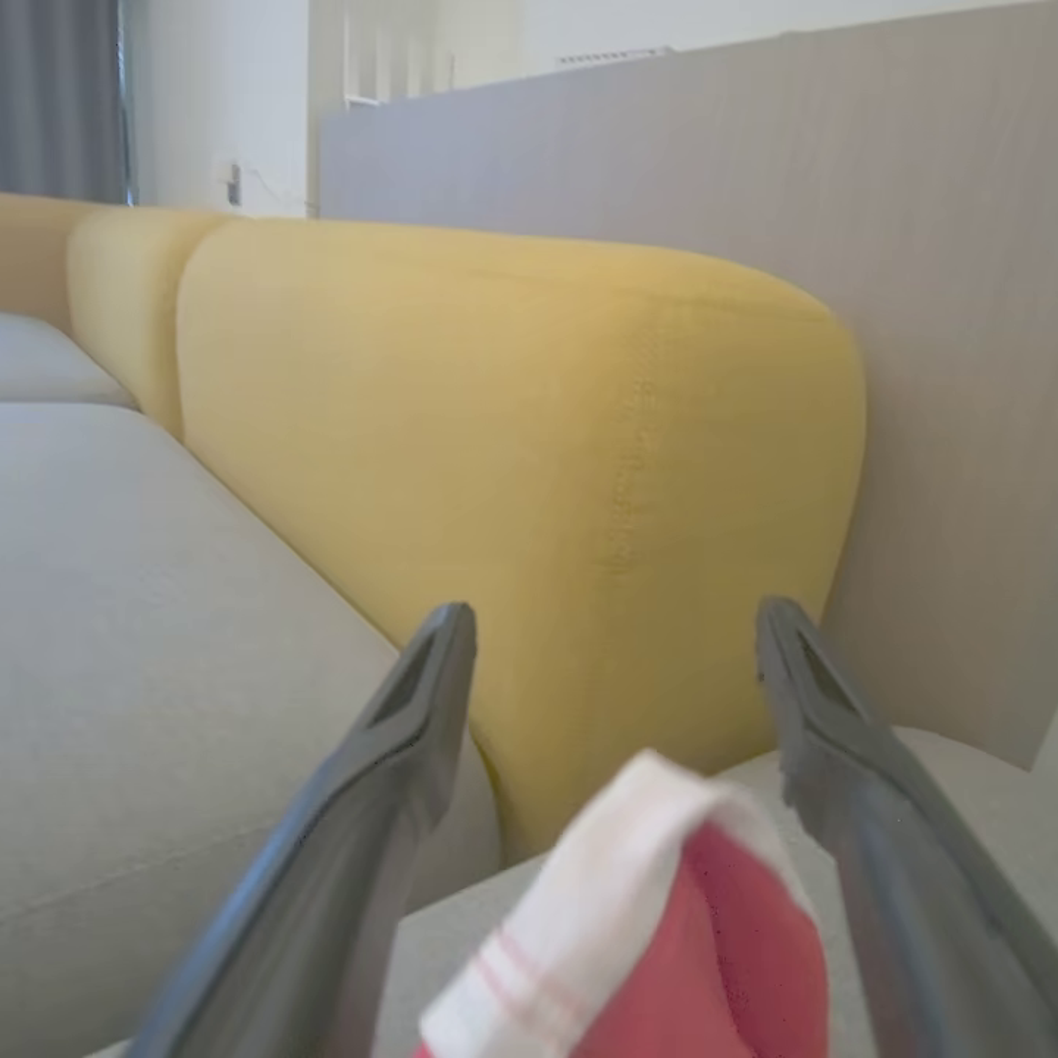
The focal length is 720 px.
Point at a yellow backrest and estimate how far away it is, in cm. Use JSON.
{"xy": [534, 423], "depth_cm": 48.6}
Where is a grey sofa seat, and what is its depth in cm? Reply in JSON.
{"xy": [25, 678], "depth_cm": 44.8}
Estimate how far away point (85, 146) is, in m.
2.65
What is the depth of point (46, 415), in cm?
103.6
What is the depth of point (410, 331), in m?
0.61
